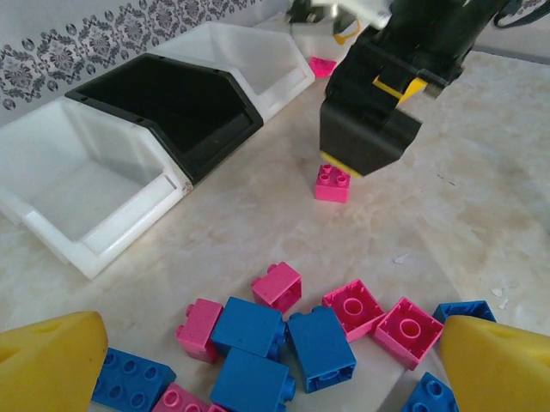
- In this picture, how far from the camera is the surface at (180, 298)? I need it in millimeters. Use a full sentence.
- The estimated depth of the surface at (180, 298) from the camera is 273 millimeters.
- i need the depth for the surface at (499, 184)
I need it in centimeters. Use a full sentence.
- The depth of the surface at (499, 184) is 33.1 centimeters.
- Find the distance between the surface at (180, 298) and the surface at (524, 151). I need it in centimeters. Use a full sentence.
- The actual distance between the surface at (180, 298) and the surface at (524, 151) is close to 38.3 centimeters.
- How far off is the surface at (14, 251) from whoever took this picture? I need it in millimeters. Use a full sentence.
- Relative to the camera, the surface at (14, 251) sits at a depth of 321 millimeters.
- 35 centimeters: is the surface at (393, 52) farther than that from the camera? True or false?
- False.
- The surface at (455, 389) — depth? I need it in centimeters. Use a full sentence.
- The camera is separated from the surface at (455, 389) by 8.7 centimeters.
